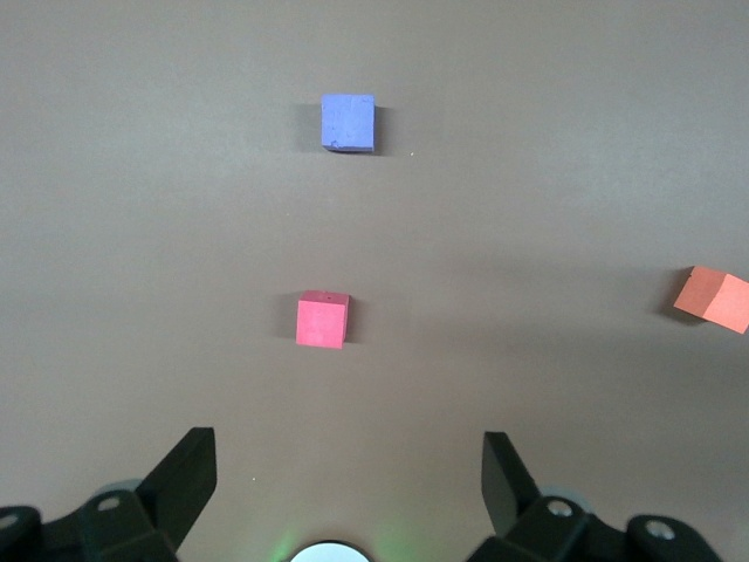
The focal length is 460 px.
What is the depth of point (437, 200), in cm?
60.6
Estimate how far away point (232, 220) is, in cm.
61.4
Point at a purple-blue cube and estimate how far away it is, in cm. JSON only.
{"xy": [349, 122], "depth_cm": 53.1}
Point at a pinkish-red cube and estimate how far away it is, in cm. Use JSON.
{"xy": [322, 320], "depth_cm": 58.1}
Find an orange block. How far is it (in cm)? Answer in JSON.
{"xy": [713, 297], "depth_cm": 56.7}
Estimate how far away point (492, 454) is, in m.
0.139
